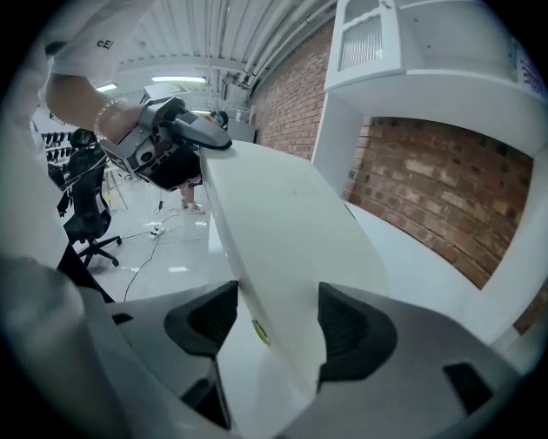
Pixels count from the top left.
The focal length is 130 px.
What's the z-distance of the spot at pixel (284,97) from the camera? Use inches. 47.3
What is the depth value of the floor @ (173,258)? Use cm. 109.1
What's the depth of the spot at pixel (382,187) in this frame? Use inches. 18.6
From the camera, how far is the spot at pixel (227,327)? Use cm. 7.4
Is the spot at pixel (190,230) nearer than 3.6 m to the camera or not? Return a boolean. True
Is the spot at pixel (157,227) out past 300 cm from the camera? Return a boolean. False
